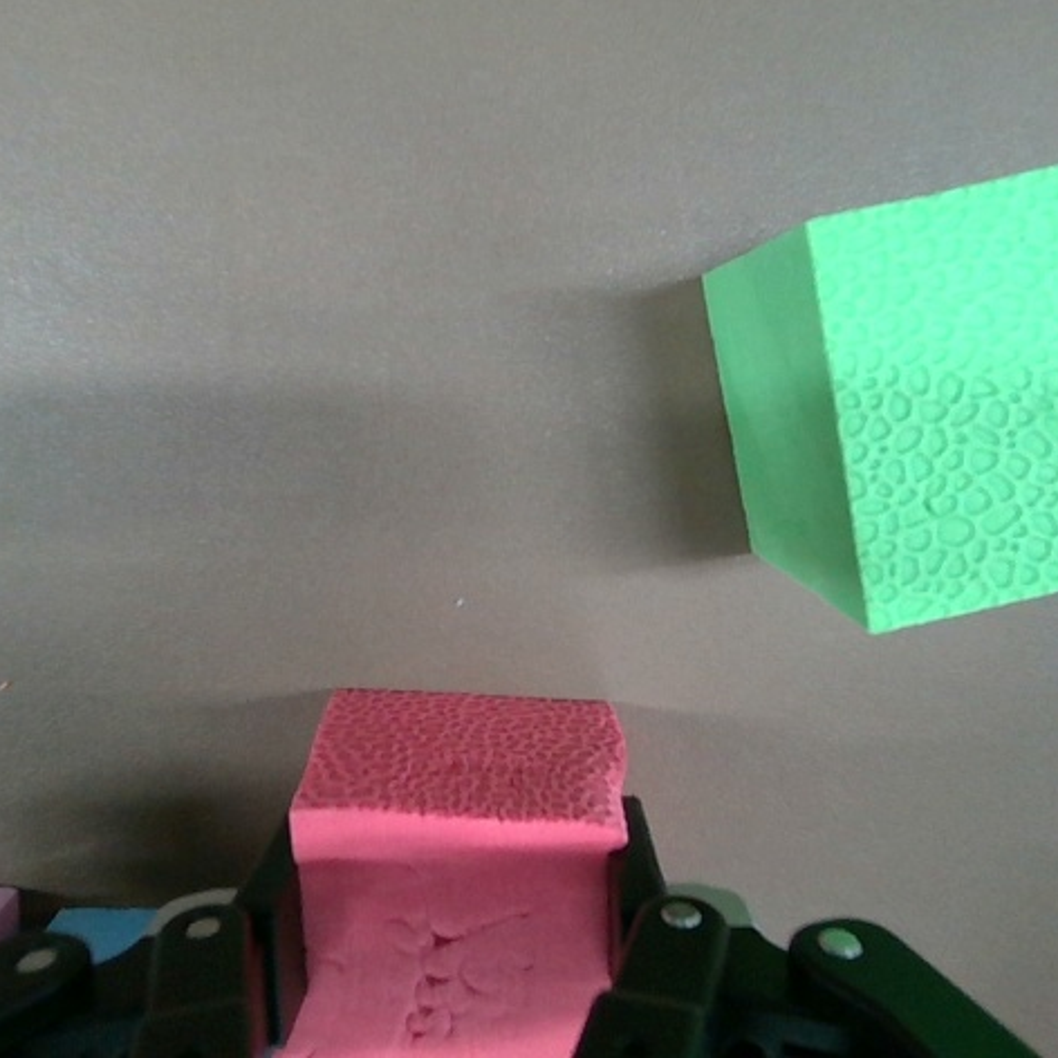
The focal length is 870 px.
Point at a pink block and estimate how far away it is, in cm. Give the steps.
Position in the image: (458, 821)
Edge pixels: (302, 873), (607, 878)
Size in the image = √((607 - 302)² + (878 - 873)²) = 305 px
Real size ≈ 4.7 cm
Depth = focal length × real size / size in the image = 870 × 4.7 / 305 = 13.4 cm
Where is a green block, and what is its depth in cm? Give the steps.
Position in the image: (976, 379)
Edge pixels: (956, 192), (1047, 592)
Size in the image = √((1047 - 956)² + (592 - 192)²) = 410 px
Real size ≈ 5.9 cm
Depth = focal length × real size / size in the image = 870 × 5.9 / 410 = 12.5 cm
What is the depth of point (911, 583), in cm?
12.6
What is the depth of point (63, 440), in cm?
17.9
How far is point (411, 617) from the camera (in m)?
0.19
